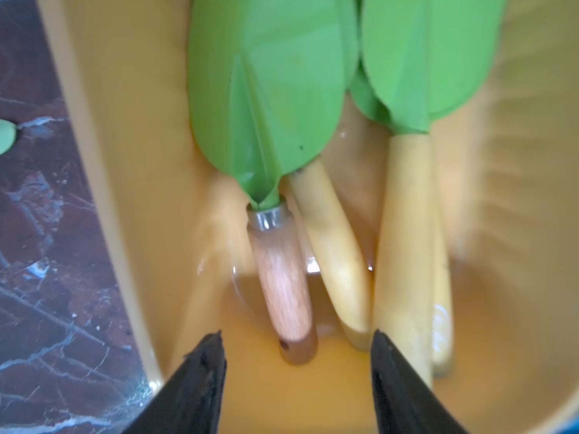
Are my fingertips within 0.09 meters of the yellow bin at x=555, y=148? no
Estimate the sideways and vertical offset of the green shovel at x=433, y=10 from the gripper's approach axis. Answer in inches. 2 inches to the right, 4 inches up
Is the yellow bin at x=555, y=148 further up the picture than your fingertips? yes
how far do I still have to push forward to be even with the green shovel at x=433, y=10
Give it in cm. 7 centimeters
